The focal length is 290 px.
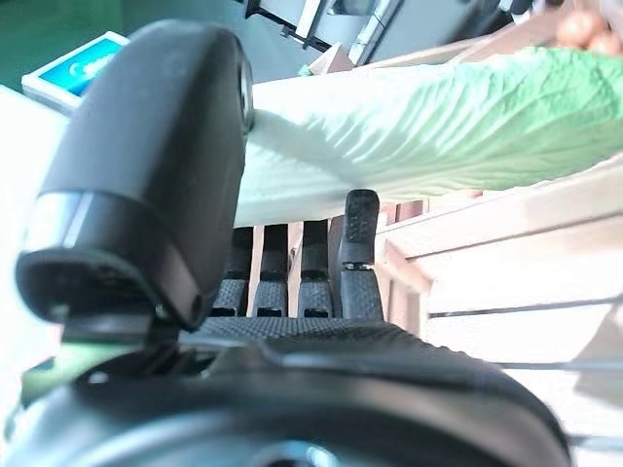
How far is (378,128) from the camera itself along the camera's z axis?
108 mm

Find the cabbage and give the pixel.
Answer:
(438, 127)

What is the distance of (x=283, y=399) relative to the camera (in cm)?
4.3

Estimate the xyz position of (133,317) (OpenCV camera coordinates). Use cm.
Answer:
(-2.5, 1.4, 4.8)

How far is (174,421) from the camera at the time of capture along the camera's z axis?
0.134 feet

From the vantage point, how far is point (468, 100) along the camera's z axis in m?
0.109

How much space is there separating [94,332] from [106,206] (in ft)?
0.071

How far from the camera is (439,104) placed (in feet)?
0.357

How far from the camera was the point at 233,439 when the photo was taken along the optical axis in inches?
1.56

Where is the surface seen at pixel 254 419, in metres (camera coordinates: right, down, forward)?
(-0.004, 0.026, 0.041)

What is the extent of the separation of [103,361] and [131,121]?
3.8 cm

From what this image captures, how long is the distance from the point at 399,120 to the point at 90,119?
98 millimetres

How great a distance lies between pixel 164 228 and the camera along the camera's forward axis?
1.73 inches

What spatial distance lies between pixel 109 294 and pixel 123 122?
0.027 metres

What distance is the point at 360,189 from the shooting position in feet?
0.389
